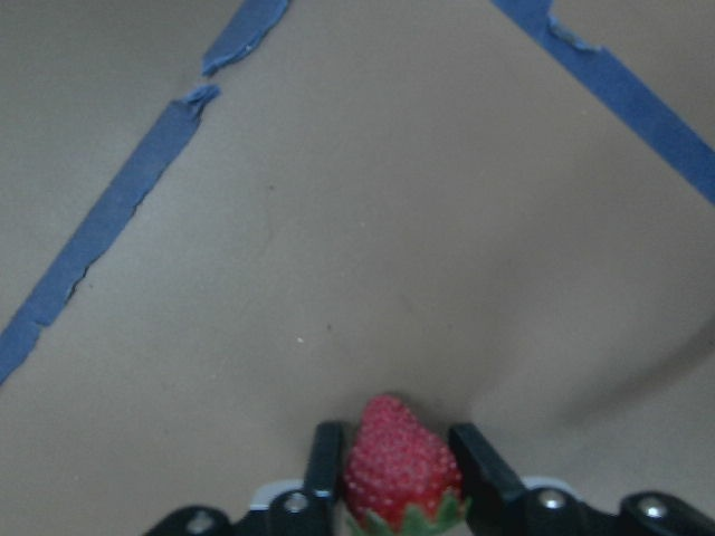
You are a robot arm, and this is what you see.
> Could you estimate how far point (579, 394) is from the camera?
Roughly 14.7 cm.
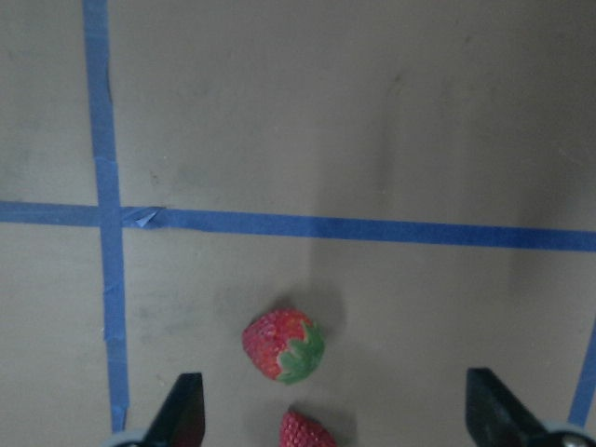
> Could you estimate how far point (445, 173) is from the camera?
Roughly 18.9 cm.
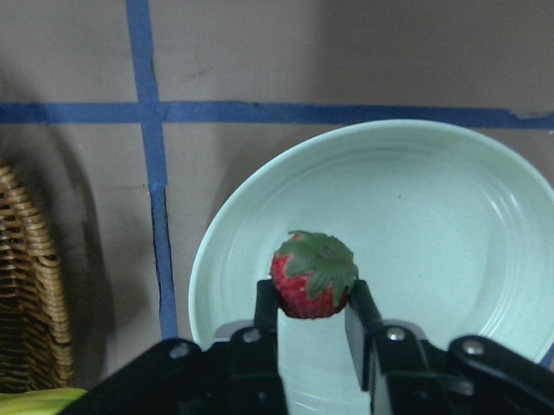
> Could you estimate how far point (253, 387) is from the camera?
Roughly 8.3 cm.
